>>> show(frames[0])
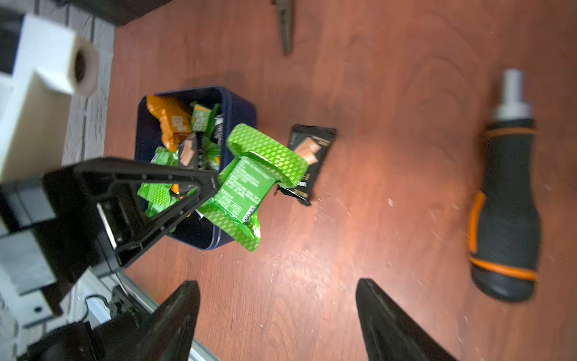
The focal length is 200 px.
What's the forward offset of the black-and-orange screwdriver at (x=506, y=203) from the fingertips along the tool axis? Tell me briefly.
Approx. 0.058 m.

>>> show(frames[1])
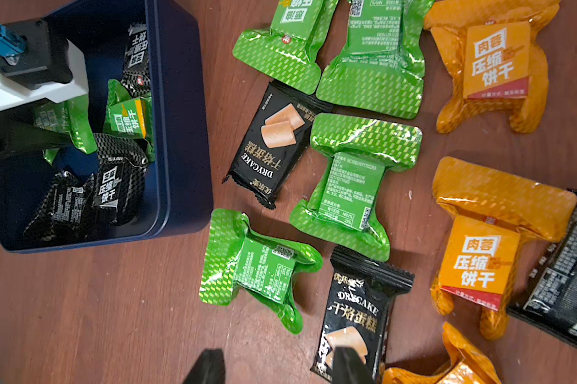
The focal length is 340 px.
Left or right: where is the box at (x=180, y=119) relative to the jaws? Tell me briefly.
Left, no doubt.

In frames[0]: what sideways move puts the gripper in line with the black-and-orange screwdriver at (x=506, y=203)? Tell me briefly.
0.156 m right, roughly.

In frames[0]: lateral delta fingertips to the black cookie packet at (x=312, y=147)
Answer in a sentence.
It's 0.033 m right.

